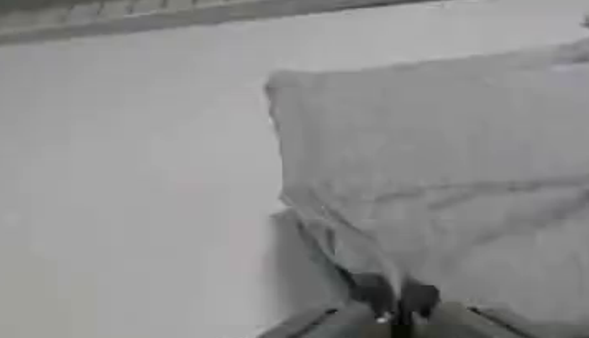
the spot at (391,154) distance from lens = 14.5 inches
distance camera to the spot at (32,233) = 13.7 inches
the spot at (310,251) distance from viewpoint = 11.7 inches
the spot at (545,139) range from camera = 14.3 inches
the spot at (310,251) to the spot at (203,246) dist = 2.4 inches
